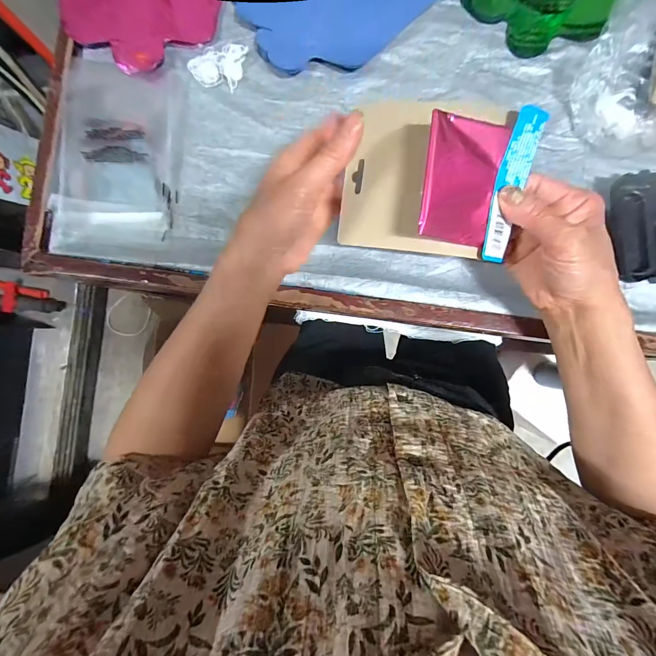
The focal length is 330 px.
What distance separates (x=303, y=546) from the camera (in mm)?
196

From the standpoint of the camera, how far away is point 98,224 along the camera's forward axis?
1.280 ft

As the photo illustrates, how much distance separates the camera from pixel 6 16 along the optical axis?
1.979 feet

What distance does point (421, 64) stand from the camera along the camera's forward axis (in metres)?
0.38

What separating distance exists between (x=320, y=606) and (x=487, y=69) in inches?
20.37

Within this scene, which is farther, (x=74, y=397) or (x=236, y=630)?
(x=74, y=397)

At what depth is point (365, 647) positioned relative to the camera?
0.502ft

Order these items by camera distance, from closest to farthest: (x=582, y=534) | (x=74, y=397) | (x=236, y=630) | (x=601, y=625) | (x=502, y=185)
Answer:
(x=236, y=630) → (x=601, y=625) → (x=582, y=534) → (x=502, y=185) → (x=74, y=397)

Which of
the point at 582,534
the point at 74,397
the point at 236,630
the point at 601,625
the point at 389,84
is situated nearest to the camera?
the point at 236,630

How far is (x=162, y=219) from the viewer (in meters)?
0.39

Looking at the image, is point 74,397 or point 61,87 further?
point 74,397

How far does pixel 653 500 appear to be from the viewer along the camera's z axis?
0.28 metres

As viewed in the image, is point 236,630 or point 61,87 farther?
point 61,87

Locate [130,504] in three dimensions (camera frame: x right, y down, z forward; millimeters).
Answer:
(-138, 123, 233)

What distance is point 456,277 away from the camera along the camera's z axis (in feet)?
1.21

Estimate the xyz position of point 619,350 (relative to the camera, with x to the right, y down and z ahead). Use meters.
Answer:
(0.239, 0.018, 0.274)

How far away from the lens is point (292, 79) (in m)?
0.39

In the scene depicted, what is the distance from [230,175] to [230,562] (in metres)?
0.38

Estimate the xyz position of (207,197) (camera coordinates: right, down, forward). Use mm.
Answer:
(-141, -153, 390)

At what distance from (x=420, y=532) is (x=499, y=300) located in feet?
0.82

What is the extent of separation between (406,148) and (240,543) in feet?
1.02

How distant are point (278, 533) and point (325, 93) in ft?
1.44

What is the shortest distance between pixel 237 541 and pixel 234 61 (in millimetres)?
485
